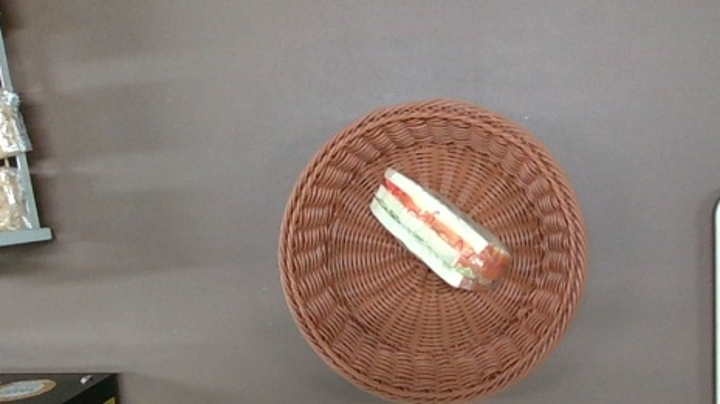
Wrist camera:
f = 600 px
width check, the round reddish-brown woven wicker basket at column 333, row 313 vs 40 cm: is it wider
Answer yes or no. No
